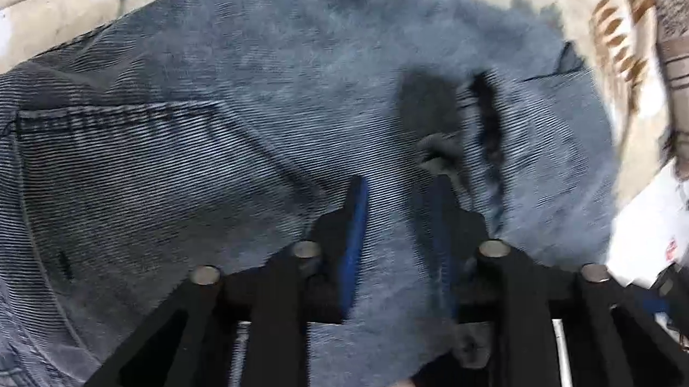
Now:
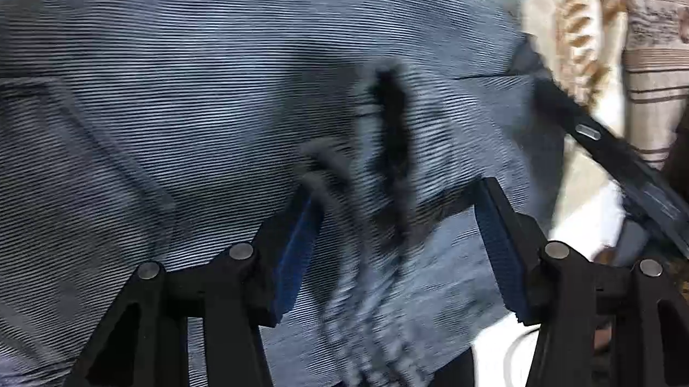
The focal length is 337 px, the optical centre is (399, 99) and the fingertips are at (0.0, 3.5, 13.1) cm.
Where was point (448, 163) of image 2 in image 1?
[527, 139]
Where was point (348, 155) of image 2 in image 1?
[456, 140]
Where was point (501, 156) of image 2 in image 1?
[563, 135]
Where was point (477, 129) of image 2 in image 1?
[543, 117]
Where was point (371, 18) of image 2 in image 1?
[454, 44]
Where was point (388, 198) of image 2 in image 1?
[489, 163]
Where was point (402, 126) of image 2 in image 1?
[492, 114]
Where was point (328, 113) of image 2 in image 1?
[435, 116]
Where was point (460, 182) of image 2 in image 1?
[536, 152]
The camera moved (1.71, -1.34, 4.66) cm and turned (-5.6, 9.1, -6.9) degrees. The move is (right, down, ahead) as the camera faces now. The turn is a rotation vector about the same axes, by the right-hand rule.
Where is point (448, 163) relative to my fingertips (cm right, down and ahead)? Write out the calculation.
Match in image 1: (527, 139)
Lens distortion: small
Corrected for the turn = (527, 139) rotated by (5.6, -9.1, 6.9) degrees = (465, 116)
Parallax in y = 116 - 163 = -47 px
Pixels from centre = 116 - 99 = 17 px
Depth = (focal length * move down - pixels from centre * move ahead) / parallax = (337 * (-1.34) - 17 * 4.66) / (-47) = (-451.58 - 79.22) / (-47) = -530.8 / (-47) = 11.3 cm
Right of the camera = (x - centre x) * depth / focal length = (448 - 399) * 11.3 / 337 = 1.6 cm
Down from the camera = (y - centre y) * depth / focal length = (163 - 99) * 11.3 / 337 = 2.1 cm
Offset = (right, down, depth) - fingertips = (1.6, 2.1, 11.3) - (0.0, 3.5, 13.1) = (1.6, -1.4, -1.8) cm
Between the fingers? maybe
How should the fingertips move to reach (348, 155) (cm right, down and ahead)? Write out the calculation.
Match in image 1: (456, 140)
Lens distortion: small
Corrected for the turn = (456, 140) rotated by (5.6, -9.1, 6.9) degrees = (399, 110)
Parallax in x = 399 - 348 = 51 px
Pixels from centre = 399 - 399 = 0 px
Depth = (focal length * move right - pixels from centre * move ahead) / parallax = (337 * 1.71 - 0 * 4.66) / 51 = (576.27 - 0) / 51 = 576.27 / 51 = 11.3 cm
Right of the camera = (x - centre x) * depth / focal length = (348 - 399) * 11.3 / 337 = -1.7 cm
Down from the camera = (y - centre y) * depth / focal length = (155 - 99) * 11.3 / 337 = 1.9 cm
Offset = (right, down, depth) - fingertips = (-1.7, 1.9, 11.3) - (0.0, 3.5, 13.1) = (-1.7, -1.6, -1.8) cm
Between the fingers? no
